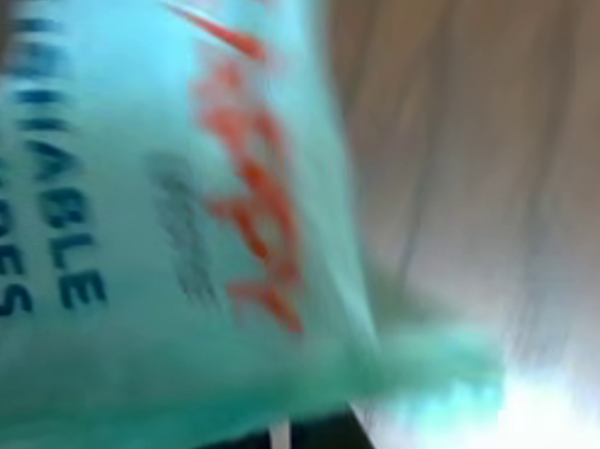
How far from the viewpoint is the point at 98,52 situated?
0.09 meters

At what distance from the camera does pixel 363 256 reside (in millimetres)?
112

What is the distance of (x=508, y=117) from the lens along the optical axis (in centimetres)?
11.4

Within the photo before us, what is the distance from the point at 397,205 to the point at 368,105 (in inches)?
0.58

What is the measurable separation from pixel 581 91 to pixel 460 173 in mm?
22

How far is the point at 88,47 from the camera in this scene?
0.09 metres

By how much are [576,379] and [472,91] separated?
0.154 ft

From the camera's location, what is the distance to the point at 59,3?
87 mm

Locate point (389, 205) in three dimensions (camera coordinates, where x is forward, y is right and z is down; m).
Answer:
(0.112, 0.012, -0.003)

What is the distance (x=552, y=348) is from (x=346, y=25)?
5.7 cm

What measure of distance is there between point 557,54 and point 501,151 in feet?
0.05

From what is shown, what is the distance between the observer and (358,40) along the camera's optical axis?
0.11m

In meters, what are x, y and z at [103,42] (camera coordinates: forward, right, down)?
(0.088, -0.023, -0.021)

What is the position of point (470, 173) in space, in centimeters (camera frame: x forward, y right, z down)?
(11.4, 2.4, -0.7)

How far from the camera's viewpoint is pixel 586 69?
0.12 meters

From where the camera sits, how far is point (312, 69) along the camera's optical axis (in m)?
0.10

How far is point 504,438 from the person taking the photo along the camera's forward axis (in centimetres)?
12.2

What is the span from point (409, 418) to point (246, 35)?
0.06 m
